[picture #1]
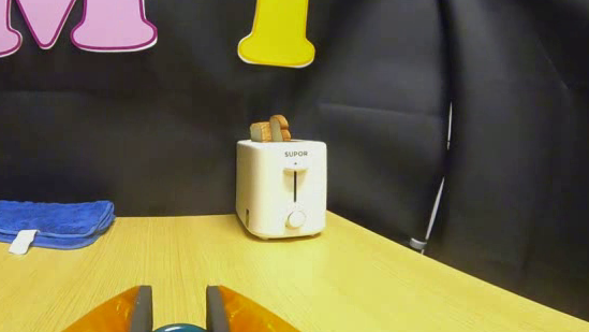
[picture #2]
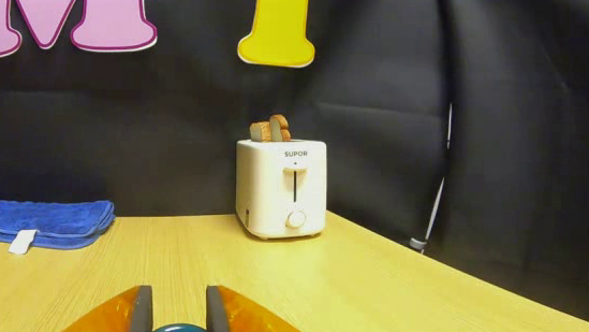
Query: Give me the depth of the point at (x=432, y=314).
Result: Looks like 28.9 cm.
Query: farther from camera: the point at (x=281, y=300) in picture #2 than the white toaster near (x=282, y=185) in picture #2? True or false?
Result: False
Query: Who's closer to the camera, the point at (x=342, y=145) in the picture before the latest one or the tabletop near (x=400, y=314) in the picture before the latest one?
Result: Going with the tabletop near (x=400, y=314) in the picture before the latest one.
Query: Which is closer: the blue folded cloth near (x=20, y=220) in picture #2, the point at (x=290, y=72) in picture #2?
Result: the blue folded cloth near (x=20, y=220) in picture #2
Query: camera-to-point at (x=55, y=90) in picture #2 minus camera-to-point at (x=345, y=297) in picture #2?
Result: The point at (x=55, y=90) in picture #2 is farther by 14.8 cm.
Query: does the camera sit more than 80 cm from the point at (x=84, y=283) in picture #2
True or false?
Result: False
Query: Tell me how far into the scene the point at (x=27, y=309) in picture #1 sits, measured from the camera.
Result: The depth is 23.0 cm.
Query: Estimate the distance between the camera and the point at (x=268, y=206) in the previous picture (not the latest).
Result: Roughly 51.6 cm from the viewpoint.
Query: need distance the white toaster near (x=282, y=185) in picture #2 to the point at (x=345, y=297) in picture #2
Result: Roughly 22.4 cm in a straight line.
